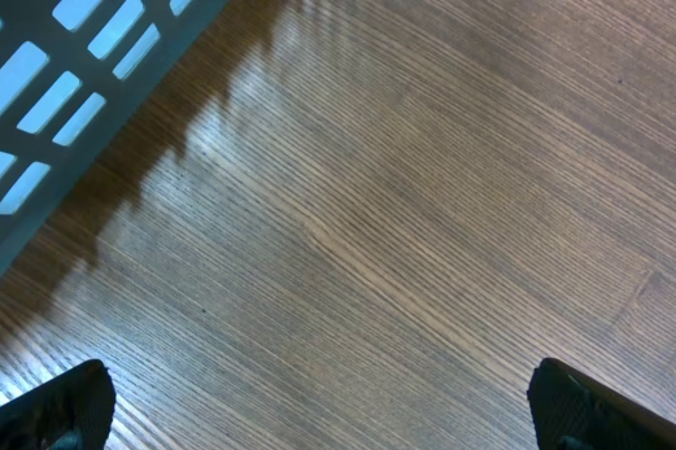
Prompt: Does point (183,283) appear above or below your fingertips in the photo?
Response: above

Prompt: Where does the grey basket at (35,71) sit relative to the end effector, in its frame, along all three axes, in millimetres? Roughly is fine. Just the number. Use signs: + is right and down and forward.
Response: (-94, -60, 74)

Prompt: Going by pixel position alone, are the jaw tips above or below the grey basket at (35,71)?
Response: below

